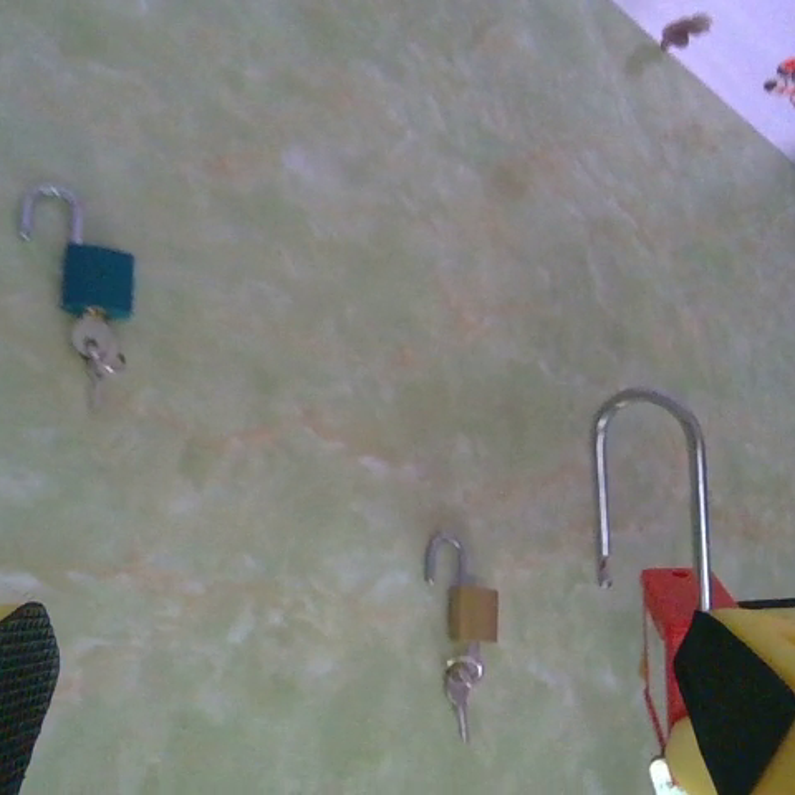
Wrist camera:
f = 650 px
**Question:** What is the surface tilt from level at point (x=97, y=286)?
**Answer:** 2°.

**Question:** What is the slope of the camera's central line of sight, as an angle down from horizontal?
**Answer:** 50°.

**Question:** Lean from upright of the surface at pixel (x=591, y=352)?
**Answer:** 90°.

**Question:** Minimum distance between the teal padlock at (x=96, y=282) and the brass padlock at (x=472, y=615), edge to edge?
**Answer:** 159 mm.

